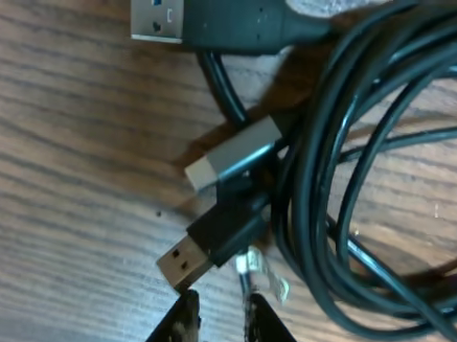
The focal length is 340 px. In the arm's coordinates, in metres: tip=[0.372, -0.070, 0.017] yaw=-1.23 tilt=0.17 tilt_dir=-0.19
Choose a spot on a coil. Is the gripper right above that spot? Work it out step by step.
Coil: pixel (393, 157)
Where the gripper would land: (217, 262)
Error right in the picture ~ 0.058 m
Error up in the picture ~ 0.038 m
Picture right, in the arm's axes = (cos(yaw), sin(yaw)) = (cos(-1.23), sin(-1.23)) = (0.334, -0.942)
Picture up, in the arm's axes = (-sin(yaw), cos(yaw)) = (0.942, 0.334)
Move = error right * picture right + error up * picture up = 0.058 * (0.334, -0.942) + 0.038 * (0.942, 0.334) = (0.055, -0.042) m
New position = tip + move = (0.372, -0.070) + (0.055, -0.042) = (0.427, -0.112) m
Distance to move = sqrt(0.055**2 + (-0.042)**2) = 0.069 m
Lined up (within 0.02 m)? 0.069 >= 0.02, so no
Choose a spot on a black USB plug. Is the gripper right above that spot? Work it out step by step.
Black USB plug: pixel (186, 260)
Where the gripper would land: (217, 262)
Error right in the picture ~ -0.010 m
Error up in the picture ~ 0.011 m
Picture right, in the arm's axes = (cos(yaw), sin(yaw)) = (cos(-1.23), sin(-1.23)) = (0.334, -0.942)
Picture up, in the arm's axes = (-sin(yaw), cos(yaw)) = (0.942, 0.334)
Move = error right * picture right + error up * picture up = -0.010 * (0.334, -0.942) + 0.011 * (0.942, 0.334) = (0.007, 0.013) m
New position = tip + move = (0.372, -0.070) + (0.007, 0.013) = (0.379, -0.057) m
Distance to move = sqrt(0.007**2 + 0.013**2) = 0.015 m
Lined up (within 0.02 m)? 0.015 < 0.02, so yes
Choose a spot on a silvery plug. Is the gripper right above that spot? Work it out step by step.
Silvery plug: pixel (231, 157)
Where the gripper would land: (217, 262)
Error right in the picture ~ 0.004 m
Error up in the picture ~ 0.040 m
Picture right, in the arm's axes = (cos(yaw), sin(yaw)) = (cos(-1.23), sin(-1.23)) = (0.334, -0.942)
Picture up, in the arm's axes = (-sin(yaw), cos(yaw)) = (0.942, 0.334)
Move = error right * picture right + error up * picture up = 0.004 * (0.334, -0.942) + 0.040 * (0.942, 0.334) = (0.039, 0.010) m
New position = tip + move = (0.372, -0.070) + (0.039, 0.010) = (0.411, -0.060) m
Distance to move = sqrt(0.039**2 + 0.010**2) = 0.040 m
Lined up (within 0.02 m)? 0.040 >= 0.02, so no
